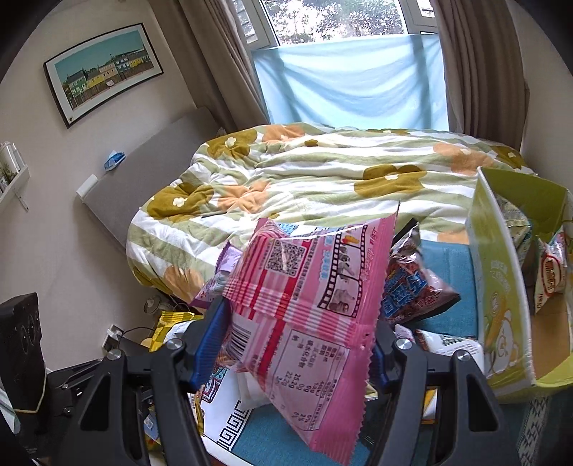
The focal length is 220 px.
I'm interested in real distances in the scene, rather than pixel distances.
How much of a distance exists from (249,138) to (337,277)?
1250 mm

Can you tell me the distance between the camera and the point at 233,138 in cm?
115.3

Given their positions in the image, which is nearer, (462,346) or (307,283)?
(307,283)

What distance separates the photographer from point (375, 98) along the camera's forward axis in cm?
111.2

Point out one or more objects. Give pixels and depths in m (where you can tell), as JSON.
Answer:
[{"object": "pink bag", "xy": [308, 301], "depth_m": 0.080}, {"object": "dark red bag", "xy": [412, 290], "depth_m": 0.211}, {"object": "green box", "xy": [501, 287]}]

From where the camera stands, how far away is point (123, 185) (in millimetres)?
866

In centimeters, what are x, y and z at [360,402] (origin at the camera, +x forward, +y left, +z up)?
(6.3, -2.7, -5.9)

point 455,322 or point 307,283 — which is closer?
point 307,283

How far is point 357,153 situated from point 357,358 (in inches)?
37.69

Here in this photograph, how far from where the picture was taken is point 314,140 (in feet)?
3.36

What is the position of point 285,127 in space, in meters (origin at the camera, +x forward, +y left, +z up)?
(1.190, 0.017, 0.697)

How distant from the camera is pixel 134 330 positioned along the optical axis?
0.99 metres

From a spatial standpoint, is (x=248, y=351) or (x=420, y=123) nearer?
(x=248, y=351)

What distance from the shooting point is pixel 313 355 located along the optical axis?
72mm

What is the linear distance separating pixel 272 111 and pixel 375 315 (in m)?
1.70

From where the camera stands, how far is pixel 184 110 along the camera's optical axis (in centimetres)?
125.8

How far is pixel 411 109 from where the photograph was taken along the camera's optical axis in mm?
1064
